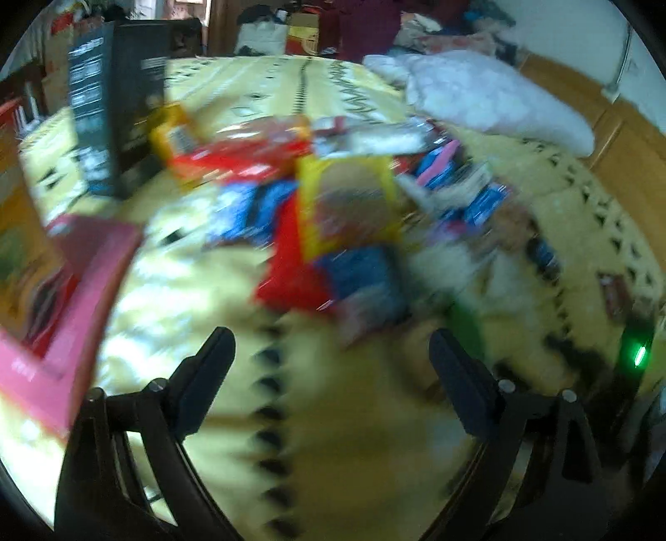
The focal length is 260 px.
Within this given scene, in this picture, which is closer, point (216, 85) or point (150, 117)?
point (150, 117)

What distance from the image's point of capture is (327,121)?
0.972 feet

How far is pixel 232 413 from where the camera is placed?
0.390 ft

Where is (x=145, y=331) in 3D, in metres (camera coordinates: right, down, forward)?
(-0.123, 0.044, 0.134)

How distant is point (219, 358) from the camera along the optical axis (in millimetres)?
89

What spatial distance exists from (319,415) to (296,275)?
9.1cm

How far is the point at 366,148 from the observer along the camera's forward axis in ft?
0.77

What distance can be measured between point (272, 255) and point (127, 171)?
17.8 centimetres

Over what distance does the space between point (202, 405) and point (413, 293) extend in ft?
0.53

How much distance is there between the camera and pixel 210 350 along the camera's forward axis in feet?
0.28

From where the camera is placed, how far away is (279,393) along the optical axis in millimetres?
132

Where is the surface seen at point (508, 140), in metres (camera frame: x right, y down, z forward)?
(0.499, -0.347, 0.521)

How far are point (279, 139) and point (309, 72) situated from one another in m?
0.63

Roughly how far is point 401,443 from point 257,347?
0.11 metres

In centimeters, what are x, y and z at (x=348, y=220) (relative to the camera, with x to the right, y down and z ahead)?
(1.3, -3.2, 17.8)

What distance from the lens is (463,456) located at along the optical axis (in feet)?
0.36

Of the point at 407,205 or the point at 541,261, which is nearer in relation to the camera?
the point at 407,205

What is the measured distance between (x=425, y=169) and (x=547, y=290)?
217mm

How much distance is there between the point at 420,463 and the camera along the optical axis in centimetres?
10.9

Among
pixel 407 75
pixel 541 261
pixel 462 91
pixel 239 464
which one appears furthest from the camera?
pixel 407 75

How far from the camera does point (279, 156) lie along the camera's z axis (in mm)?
187

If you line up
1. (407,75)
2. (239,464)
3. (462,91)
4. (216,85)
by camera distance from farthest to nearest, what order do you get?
(407,75) → (462,91) → (216,85) → (239,464)

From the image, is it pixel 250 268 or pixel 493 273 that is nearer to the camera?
pixel 250 268
